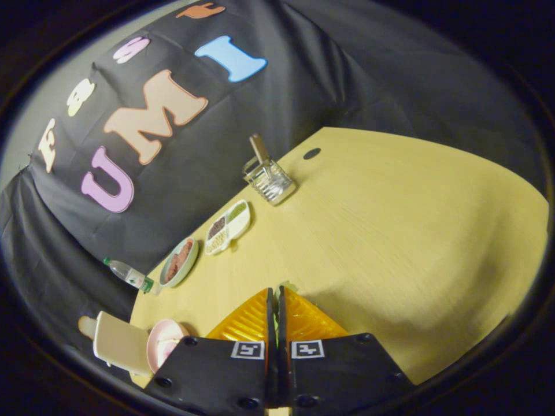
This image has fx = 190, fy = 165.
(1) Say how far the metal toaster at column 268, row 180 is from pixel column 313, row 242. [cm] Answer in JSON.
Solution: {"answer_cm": 20.4}
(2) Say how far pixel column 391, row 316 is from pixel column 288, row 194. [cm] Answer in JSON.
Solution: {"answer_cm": 34.2}
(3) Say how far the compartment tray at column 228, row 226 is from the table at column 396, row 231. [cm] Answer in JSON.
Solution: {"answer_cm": 39.3}
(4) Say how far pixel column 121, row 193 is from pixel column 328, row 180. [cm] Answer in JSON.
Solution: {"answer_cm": 86.0}
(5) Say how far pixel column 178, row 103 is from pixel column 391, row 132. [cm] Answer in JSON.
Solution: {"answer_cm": 87.9}
